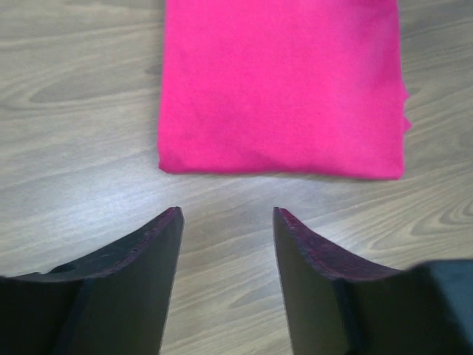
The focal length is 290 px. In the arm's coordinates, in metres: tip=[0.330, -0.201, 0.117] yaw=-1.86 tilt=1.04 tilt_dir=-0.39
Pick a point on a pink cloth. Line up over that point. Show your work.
Pink cloth: at (278, 85)
Where the gripper would land: (212, 217)
Error right in the image ≈ 0.058 m
Error up in the image ≈ 0.117 m
Image right, in the arm's axes = (cos(yaw), sin(yaw)) = (cos(-1.86), sin(-1.86)) = (-0.285, -0.958)
Image up, in the arm's axes = (-sin(yaw), cos(yaw)) = (0.958, -0.285)
Move = error right · image right + error up · image up = 0.058 · (-0.285, -0.958) + 0.117 · (0.958, -0.285) = (0.096, -0.089) m
New position = tip + move = (0.330, -0.201) + (0.096, -0.089) = (0.426, -0.290) m
Distance to move = √(0.096² + (-0.089)²) = 0.131 m
Lined up to begin with (within 0.02 m)? 0.131 ≥ 0.02, so no
